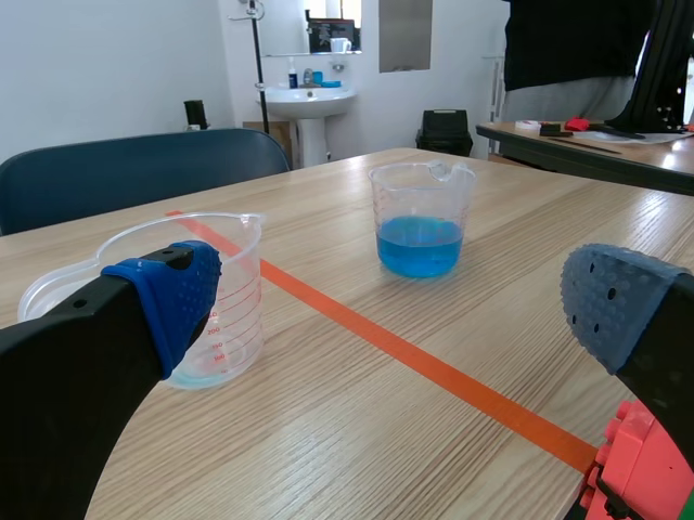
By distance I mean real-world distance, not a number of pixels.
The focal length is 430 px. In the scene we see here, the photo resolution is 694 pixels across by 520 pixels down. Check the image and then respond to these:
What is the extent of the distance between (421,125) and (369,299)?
8.155ft

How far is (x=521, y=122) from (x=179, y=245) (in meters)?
1.146

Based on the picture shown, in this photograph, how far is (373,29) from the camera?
2.399 metres

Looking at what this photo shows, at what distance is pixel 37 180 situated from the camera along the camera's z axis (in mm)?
579

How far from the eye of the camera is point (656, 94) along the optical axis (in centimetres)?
98.2

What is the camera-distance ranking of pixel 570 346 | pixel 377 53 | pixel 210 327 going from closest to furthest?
pixel 210 327, pixel 570 346, pixel 377 53

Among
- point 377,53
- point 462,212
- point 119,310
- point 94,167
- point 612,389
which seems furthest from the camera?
point 377,53

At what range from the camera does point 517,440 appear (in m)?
0.221

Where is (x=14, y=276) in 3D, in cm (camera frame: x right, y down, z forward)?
(-32.1, 0.9, 40.3)

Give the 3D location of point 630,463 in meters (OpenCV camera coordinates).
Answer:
(0.110, 0.077, 0.166)

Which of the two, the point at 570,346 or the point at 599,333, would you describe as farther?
the point at 570,346

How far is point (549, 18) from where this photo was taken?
131.8 centimetres

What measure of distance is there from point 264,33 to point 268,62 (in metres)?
0.195

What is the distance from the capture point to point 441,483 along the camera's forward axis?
0.654ft

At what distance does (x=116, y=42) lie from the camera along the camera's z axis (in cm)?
197.4

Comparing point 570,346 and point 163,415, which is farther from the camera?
point 570,346

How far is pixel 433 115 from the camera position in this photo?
251.0 centimetres

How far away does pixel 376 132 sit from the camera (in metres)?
2.645

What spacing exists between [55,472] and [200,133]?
73.4cm

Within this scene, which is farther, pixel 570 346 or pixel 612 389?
pixel 570 346

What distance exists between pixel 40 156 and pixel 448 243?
578 millimetres

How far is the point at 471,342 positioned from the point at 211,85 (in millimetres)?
2583

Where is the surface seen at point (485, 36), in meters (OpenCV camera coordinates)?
(0.772, -1.330, 2.425)
